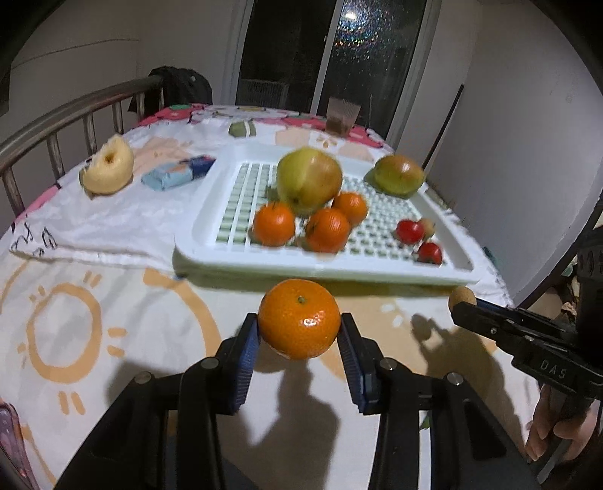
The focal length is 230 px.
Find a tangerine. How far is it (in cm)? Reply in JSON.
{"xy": [300, 325], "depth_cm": 9.7}
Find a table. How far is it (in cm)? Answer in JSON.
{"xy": [113, 339], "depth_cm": 12.2}
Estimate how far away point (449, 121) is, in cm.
147.8
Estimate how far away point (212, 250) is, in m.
0.15
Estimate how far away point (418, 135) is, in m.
1.67
